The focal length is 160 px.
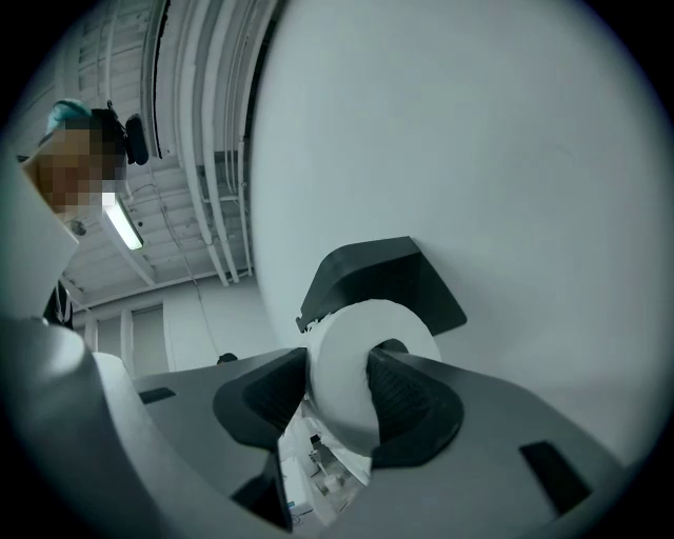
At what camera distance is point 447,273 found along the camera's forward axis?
129mm

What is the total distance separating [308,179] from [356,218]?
174 mm

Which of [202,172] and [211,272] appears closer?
[202,172]

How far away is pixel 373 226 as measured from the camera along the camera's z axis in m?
0.192

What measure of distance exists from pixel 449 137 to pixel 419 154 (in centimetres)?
3.1

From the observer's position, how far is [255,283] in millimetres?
2292

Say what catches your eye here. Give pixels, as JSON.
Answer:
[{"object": "holder", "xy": [384, 276]}, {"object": "roll", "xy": [353, 357]}]

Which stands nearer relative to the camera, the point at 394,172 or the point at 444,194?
the point at 444,194

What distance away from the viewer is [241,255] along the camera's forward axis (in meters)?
2.129

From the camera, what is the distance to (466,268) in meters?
0.113

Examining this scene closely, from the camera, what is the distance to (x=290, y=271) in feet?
1.822

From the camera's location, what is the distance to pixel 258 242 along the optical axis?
46.71 inches

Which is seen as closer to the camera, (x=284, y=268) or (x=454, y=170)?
(x=454, y=170)

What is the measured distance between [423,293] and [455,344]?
63 millimetres

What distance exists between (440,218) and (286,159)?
44.0cm

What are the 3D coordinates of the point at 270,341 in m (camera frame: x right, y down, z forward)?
(-0.864, 0.947, 1.843)

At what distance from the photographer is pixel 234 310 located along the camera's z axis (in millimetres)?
1966

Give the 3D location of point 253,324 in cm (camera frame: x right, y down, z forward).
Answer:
(-112.6, 76.2, 191.6)
